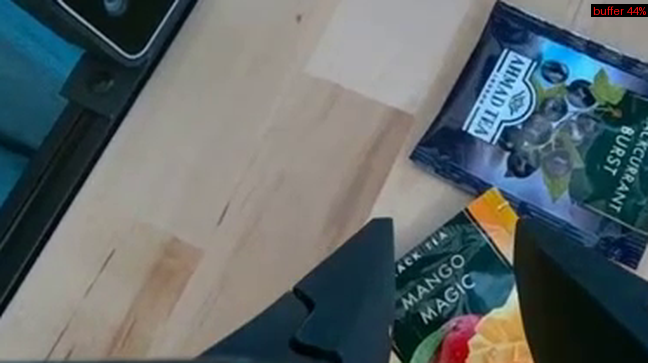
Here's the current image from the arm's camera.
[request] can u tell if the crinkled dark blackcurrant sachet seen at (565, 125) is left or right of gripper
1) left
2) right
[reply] 2
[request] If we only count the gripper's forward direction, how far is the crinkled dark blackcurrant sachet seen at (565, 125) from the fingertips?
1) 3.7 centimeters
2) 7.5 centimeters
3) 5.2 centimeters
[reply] 2
